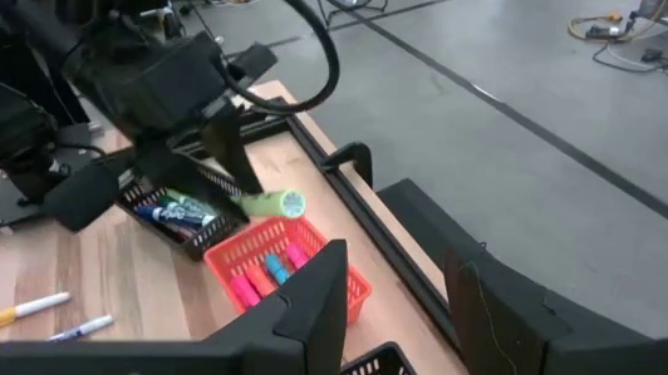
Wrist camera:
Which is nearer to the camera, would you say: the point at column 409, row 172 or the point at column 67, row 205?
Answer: point at column 67, row 205
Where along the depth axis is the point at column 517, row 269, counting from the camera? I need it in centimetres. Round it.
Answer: 142
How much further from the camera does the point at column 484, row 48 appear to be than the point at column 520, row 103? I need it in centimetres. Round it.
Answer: 50
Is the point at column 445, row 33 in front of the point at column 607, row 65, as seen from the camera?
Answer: no
